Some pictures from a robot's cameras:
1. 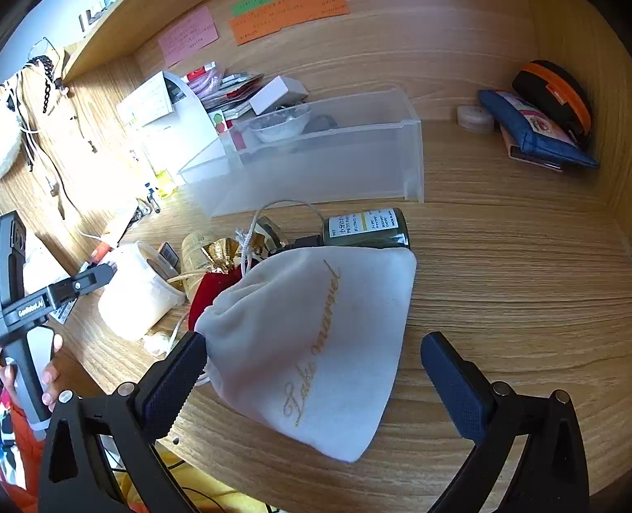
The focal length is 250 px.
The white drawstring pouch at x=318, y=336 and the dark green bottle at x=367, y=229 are 68 mm apart.
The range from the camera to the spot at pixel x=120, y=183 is 388 mm.
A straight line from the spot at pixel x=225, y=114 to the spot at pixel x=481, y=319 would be 417 mm long.
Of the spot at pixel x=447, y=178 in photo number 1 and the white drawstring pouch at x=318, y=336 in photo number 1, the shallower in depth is the white drawstring pouch at x=318, y=336 in photo number 1.
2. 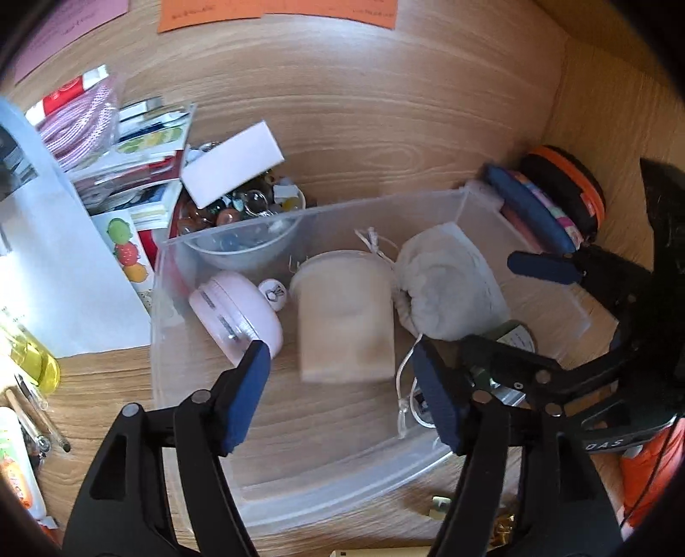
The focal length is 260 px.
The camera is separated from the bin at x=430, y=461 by 77 mm.
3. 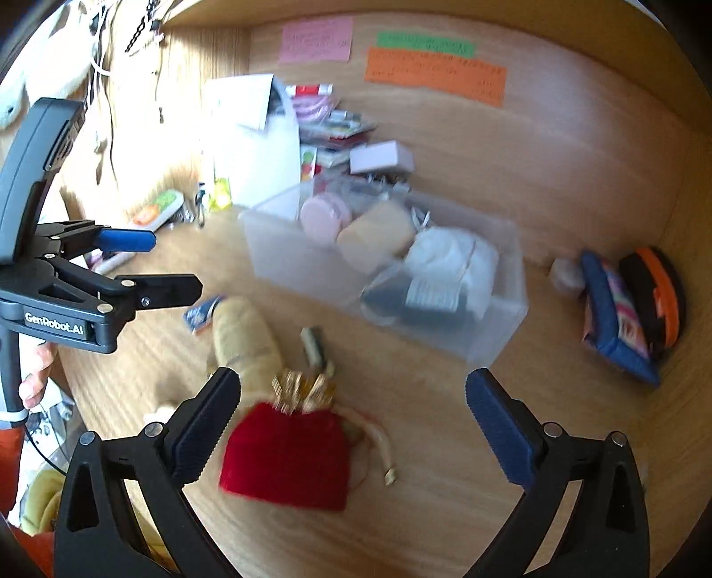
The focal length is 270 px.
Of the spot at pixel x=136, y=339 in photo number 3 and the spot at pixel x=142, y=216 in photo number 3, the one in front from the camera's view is the spot at pixel x=136, y=339 in photo number 3.
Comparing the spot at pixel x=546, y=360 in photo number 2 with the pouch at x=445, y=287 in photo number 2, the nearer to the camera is the spot at pixel x=546, y=360 in photo number 2.
